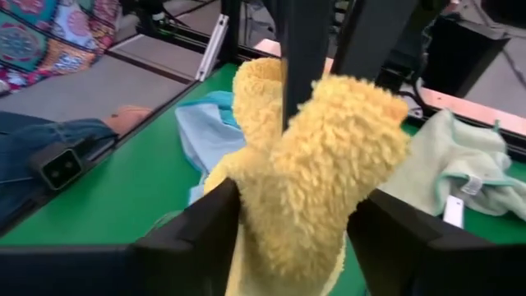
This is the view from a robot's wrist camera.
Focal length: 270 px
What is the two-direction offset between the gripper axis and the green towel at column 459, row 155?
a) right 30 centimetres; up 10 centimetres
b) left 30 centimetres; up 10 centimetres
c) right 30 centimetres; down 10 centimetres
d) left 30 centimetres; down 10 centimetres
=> c)
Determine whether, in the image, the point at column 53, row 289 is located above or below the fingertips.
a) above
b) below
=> b)
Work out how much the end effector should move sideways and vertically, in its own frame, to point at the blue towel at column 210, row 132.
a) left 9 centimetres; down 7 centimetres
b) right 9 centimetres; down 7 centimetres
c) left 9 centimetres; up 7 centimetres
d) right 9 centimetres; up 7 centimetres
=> a)
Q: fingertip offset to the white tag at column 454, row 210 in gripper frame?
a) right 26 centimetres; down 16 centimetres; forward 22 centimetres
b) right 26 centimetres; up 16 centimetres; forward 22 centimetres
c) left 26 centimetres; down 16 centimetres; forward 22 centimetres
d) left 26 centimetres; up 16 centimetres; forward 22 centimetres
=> a)
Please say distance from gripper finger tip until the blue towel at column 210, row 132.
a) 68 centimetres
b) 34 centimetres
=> b)
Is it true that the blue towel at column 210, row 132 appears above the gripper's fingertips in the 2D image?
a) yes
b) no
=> a)
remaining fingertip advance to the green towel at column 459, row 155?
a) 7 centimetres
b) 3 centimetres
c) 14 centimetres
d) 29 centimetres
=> d)
